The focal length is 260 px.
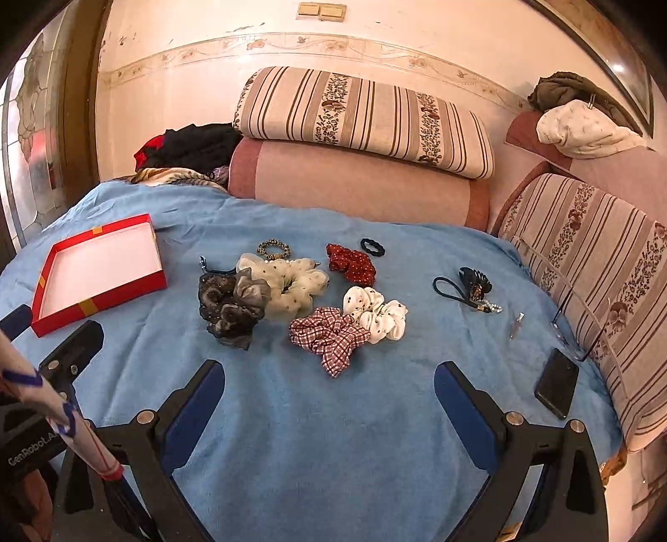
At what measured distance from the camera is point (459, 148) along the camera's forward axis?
60.5 centimetres

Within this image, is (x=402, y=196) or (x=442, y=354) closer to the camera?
(x=442, y=354)

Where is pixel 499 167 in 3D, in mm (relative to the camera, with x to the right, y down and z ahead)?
(569, -369, 706)

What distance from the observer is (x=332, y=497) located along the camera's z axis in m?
0.163

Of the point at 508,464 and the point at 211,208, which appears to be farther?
the point at 211,208

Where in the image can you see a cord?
[451,293]

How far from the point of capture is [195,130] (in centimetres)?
73.6

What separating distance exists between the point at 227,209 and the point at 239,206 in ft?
0.115

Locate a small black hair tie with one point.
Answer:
(373, 246)

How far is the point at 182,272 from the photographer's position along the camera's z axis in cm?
38.1

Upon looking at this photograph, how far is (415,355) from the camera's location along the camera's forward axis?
1.044ft

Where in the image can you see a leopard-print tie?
[273, 249]

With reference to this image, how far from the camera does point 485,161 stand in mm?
608

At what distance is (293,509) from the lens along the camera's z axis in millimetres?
149

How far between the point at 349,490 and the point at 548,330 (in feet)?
1.620

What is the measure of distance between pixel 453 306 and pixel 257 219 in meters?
0.448

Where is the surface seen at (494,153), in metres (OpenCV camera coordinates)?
(0.598, -0.447, 0.753)

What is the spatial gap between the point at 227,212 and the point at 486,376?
62.6 centimetres

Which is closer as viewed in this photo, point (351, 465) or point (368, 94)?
point (351, 465)

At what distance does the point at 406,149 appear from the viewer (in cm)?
60.0

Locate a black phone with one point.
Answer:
(557,383)
